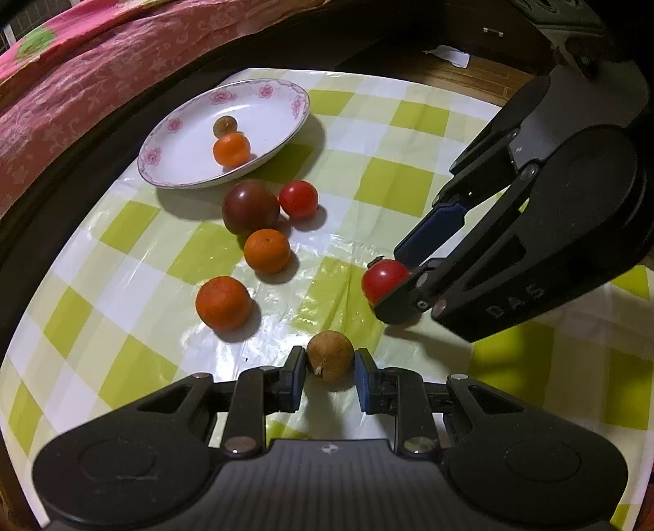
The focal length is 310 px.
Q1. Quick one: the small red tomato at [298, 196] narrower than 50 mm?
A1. yep

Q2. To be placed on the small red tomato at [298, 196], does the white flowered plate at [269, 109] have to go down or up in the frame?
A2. down

